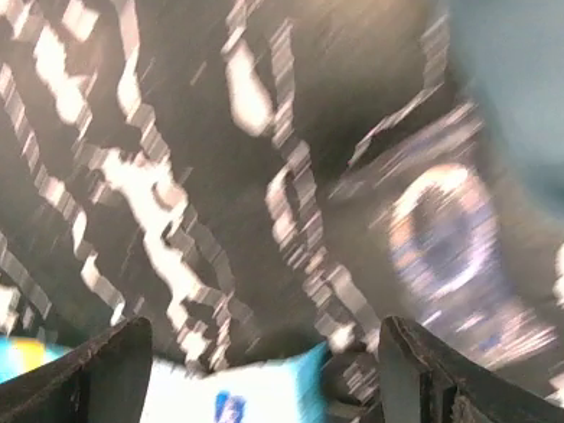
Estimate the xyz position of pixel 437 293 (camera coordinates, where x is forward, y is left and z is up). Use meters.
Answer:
(0.174, -0.049, -0.026)

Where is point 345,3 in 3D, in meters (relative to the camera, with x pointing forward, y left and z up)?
(0.176, -0.019, 0.062)

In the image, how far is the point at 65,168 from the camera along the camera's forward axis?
8.85 inches

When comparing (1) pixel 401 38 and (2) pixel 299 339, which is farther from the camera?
(2) pixel 299 339

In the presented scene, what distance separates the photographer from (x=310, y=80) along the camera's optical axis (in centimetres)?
18.7

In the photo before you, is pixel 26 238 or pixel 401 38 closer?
pixel 401 38

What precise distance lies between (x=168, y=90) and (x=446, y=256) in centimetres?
10.9

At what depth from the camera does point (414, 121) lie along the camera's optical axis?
0.599 feet

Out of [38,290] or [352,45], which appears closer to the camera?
[352,45]

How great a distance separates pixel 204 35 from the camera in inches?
7.53

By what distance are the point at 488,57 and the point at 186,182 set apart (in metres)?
0.11

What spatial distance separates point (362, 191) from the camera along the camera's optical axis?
19.5 cm

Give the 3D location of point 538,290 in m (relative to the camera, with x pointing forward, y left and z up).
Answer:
(0.191, -0.089, -0.027)

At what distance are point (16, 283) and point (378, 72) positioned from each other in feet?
0.60

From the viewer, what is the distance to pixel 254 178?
20.5 centimetres

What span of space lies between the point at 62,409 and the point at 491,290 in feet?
0.46

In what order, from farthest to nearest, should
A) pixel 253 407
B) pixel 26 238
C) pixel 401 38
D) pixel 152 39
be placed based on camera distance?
pixel 26 238 > pixel 253 407 > pixel 152 39 > pixel 401 38

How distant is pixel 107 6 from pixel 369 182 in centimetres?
10.6

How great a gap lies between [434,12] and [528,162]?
0.05 m

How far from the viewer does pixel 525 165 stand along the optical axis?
17.7 cm

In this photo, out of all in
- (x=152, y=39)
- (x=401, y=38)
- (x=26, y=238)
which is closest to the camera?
(x=401, y=38)

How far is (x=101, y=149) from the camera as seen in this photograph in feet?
0.71

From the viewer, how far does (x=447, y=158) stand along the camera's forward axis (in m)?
0.18
